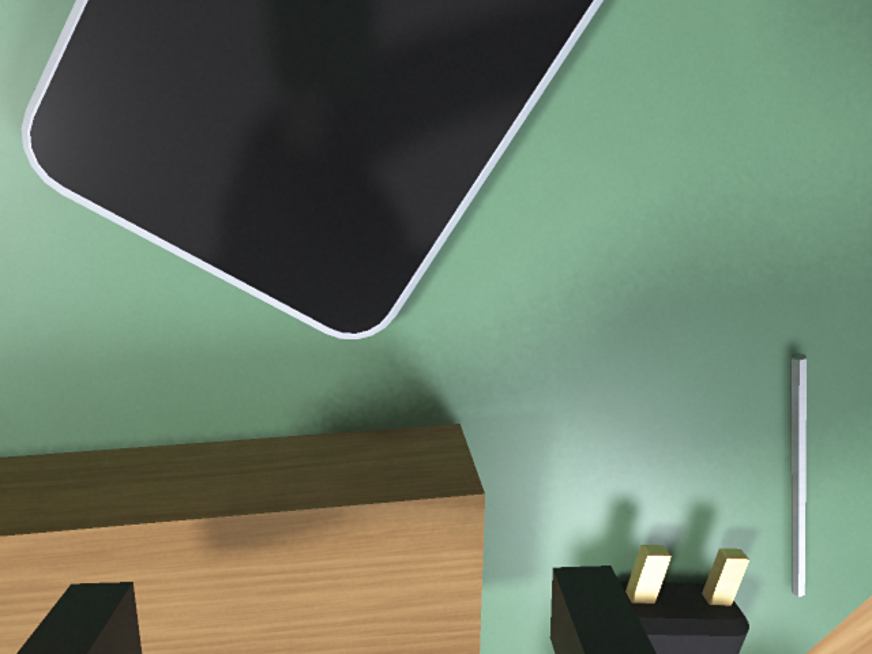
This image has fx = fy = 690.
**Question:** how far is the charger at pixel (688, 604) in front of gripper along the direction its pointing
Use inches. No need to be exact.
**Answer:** 2 inches

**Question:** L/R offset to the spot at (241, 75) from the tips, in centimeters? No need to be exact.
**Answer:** left 2 centimeters

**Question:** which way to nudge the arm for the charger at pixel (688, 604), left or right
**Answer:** right

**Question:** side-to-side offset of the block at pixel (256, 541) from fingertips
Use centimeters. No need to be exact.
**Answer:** left 2 centimeters

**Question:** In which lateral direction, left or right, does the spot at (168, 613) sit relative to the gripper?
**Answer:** left

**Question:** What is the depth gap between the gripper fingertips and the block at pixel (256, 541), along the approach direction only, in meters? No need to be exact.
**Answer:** 0.02 meters

